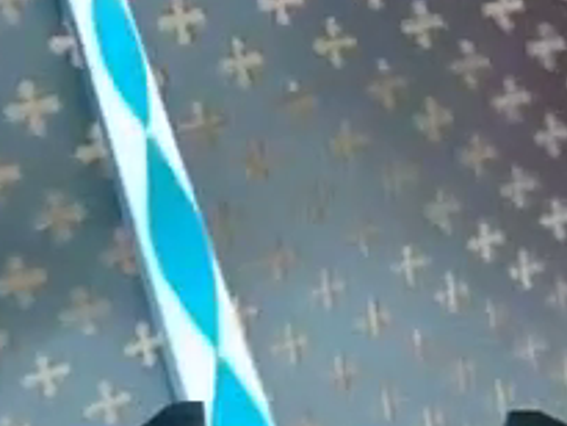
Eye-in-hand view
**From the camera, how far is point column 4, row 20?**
12.6 cm

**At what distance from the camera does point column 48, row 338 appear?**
13.5 cm

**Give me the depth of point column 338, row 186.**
15.2 cm

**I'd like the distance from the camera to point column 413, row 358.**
16.3 cm

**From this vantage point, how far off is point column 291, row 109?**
14.6 cm

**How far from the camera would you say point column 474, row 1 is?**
15.7 cm

